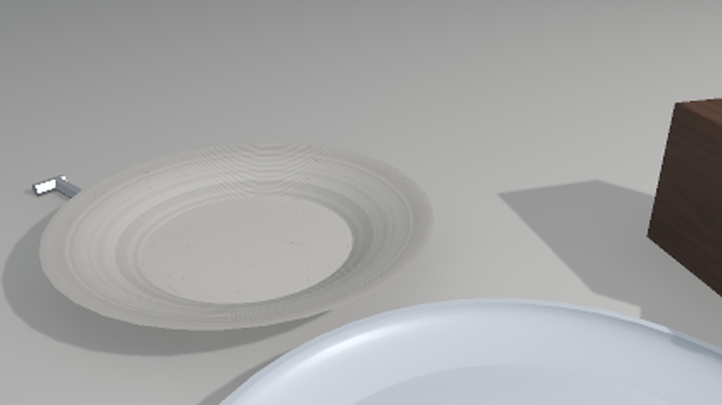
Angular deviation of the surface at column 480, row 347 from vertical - 70 degrees
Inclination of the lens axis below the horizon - 28 degrees
